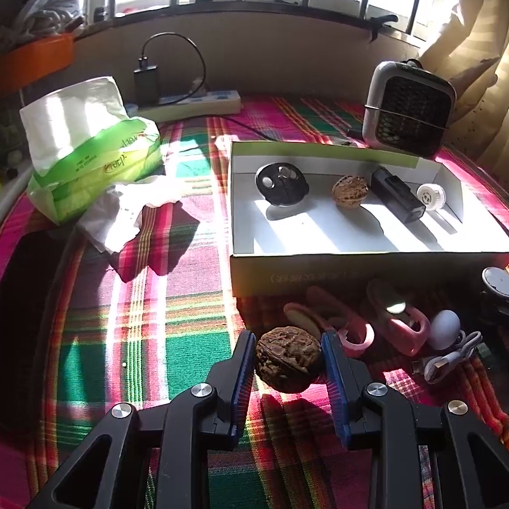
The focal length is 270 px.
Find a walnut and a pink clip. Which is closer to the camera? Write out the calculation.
Walnut: at (288, 355), depth: about 10.5 cm
Pink clip: at (303, 316), depth: about 14.0 cm
Compare the depths: 10.5 < 14.0
Closer: walnut
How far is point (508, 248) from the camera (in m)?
0.184
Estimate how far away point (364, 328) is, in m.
0.139
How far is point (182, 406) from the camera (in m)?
0.068
